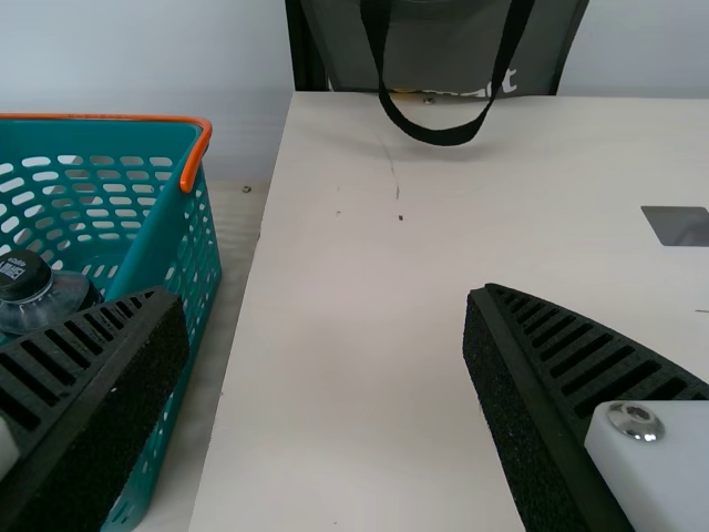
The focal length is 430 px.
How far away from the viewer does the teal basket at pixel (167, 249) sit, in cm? 34.4 cm
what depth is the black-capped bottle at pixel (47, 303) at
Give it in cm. 34.5 cm
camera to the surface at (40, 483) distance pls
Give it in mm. 62 mm
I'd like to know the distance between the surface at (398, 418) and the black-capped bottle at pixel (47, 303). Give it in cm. 29.2 cm
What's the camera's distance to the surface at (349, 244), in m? 0.381 m
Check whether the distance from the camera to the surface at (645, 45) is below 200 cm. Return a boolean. true
